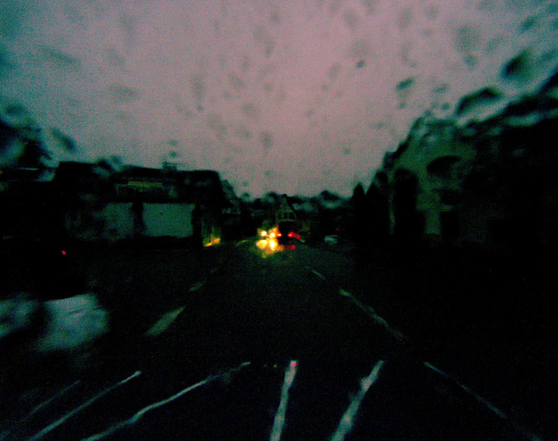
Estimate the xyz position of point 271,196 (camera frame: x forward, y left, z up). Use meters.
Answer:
(61.13, 1.49, 5.50)

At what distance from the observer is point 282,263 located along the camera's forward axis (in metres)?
12.6

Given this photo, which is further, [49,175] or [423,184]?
[49,175]

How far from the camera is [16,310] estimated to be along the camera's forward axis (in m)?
5.00

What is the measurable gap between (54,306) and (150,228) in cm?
1737

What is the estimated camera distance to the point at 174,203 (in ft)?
75.8

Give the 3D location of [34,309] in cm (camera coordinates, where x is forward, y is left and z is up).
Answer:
(486, 437, -160)

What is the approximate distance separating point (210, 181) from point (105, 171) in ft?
39.9

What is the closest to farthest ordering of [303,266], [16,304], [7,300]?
[16,304]
[7,300]
[303,266]

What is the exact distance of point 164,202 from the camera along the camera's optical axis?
22.7m

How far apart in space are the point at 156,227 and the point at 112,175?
1529 cm

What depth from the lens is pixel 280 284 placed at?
7814mm

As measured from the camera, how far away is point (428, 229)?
54.0ft

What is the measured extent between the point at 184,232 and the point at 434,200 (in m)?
19.8

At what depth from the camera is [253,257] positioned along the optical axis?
16.0m

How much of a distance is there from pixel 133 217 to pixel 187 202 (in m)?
4.30

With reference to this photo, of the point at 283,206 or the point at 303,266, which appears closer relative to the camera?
the point at 303,266

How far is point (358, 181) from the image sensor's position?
15839 millimetres

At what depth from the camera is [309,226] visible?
220 feet

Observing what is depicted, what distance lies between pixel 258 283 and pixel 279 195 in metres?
51.5

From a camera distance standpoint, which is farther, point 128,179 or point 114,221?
point 128,179

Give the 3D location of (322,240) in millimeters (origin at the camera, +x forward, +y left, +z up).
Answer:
(31542, -5447, -2439)

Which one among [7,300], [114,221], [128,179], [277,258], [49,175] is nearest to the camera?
[7,300]
